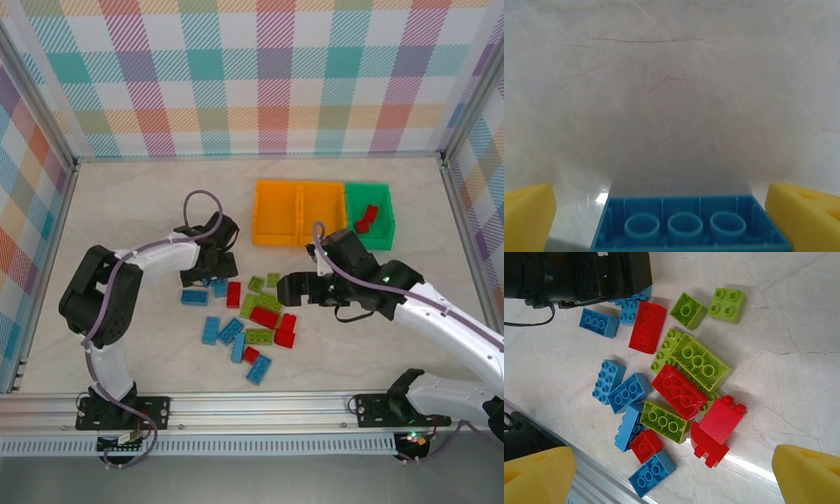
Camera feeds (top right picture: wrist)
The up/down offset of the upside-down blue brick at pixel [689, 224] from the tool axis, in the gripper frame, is 0.8 centimetres down.
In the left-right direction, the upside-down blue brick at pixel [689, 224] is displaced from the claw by 1.1 centimetres to the right.
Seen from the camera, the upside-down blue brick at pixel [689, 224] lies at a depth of 9.1 centimetres.
